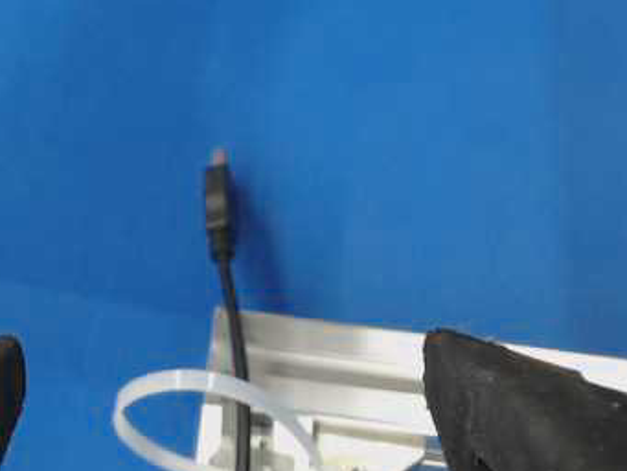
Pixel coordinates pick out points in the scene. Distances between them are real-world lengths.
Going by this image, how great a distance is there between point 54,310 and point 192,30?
0.12 meters

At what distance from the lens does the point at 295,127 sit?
0.40 metres

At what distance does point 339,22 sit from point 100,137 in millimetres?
97

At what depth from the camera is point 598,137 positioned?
408mm

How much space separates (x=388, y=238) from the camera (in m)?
0.37

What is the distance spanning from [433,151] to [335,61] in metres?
0.05

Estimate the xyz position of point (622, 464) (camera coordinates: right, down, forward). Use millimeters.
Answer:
(24, 18, 96)

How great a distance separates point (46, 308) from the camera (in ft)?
1.13

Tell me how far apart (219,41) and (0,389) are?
0.28 metres

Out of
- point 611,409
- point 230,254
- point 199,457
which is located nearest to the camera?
point 611,409

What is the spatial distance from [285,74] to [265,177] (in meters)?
0.04

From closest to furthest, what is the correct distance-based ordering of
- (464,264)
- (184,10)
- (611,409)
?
(611,409) → (464,264) → (184,10)

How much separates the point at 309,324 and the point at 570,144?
13.4 cm

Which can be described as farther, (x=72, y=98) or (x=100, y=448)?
(x=72, y=98)

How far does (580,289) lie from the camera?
372 mm

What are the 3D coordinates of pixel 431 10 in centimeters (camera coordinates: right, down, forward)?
(4.1, -8.0, 43.3)

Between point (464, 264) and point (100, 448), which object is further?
point (464, 264)

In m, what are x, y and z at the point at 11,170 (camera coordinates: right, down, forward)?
(-0.095, -0.021, 0.372)

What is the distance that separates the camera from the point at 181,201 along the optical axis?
1.225 feet

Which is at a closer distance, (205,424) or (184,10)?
(205,424)

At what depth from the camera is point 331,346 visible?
12.32 inches

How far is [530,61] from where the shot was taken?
1.389ft

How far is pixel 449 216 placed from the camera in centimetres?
38.2
